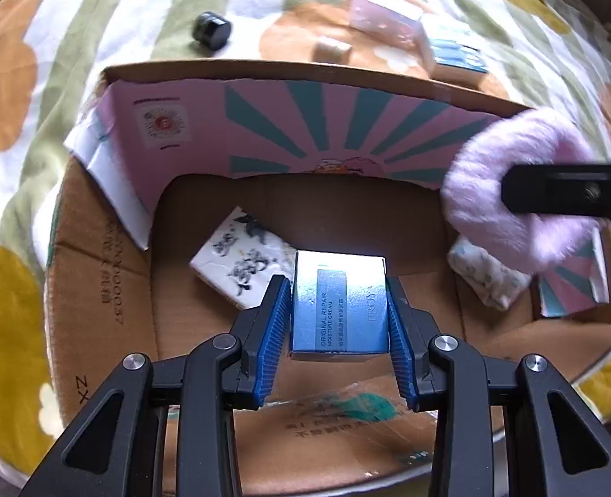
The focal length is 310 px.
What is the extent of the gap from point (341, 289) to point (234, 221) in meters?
0.116

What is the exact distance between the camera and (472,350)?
7.4 cm

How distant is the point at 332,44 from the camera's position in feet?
0.769

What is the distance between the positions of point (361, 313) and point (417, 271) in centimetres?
14.6

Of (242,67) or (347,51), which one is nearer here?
(242,67)

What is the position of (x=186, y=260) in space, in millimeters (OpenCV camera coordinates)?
(-83, 9, 205)

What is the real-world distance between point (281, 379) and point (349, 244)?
11.0cm

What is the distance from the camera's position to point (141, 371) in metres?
0.072

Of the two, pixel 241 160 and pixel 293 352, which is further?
pixel 241 160

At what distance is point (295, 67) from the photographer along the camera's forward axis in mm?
132

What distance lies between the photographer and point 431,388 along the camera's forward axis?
69 millimetres

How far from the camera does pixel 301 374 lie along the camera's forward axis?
0.194 metres

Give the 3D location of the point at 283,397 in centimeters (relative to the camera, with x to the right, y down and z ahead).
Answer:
(-1.6, 9.8, 18.7)

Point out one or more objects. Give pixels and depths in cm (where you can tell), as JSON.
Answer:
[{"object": "blue box", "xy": [338, 309], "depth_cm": 10.7}, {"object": "pink fluffy cloth", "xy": [475, 194]}]

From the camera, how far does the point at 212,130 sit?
171mm

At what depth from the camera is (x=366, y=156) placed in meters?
0.208

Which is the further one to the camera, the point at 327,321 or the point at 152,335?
the point at 152,335

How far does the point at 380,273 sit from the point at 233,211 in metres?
0.125
